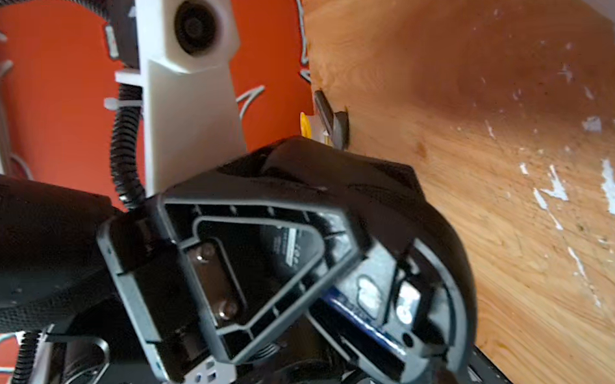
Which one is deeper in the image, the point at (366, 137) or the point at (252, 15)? The point at (252, 15)
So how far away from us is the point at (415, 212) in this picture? 0.128 m
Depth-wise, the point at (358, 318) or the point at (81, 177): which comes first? The point at (358, 318)
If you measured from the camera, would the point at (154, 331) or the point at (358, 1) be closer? The point at (154, 331)
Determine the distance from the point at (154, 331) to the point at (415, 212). 0.105 m
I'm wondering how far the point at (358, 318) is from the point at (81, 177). 0.604 m
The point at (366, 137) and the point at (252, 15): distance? 0.321 m
